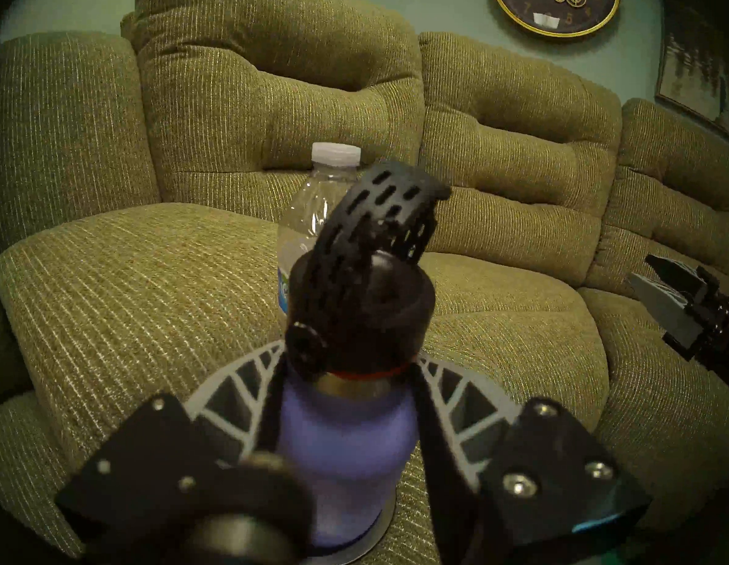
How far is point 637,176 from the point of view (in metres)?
0.81

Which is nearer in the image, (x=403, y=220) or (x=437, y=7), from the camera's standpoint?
(x=403, y=220)

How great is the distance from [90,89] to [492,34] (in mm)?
1543

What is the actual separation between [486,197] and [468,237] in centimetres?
13.4

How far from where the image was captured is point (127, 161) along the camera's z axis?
0.44m

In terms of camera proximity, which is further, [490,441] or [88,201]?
[88,201]

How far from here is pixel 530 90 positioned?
0.79 meters

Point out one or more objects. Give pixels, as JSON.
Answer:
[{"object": "black loop-handled cap", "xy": [368, 293]}]

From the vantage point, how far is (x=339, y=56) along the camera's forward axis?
24.33 inches

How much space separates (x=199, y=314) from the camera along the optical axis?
19.8cm

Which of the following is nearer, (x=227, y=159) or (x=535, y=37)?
(x=227, y=159)

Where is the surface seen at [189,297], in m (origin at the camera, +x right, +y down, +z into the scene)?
(-0.127, 0.012, 0.206)

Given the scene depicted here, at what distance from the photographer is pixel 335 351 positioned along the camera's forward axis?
3.67 inches

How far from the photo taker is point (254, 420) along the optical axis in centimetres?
7.7

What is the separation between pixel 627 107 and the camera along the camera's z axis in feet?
2.66

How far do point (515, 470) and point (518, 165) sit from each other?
957mm

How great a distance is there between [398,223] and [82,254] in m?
0.29

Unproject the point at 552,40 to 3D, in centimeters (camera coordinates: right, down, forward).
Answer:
(82.6, -104.4, 105.2)
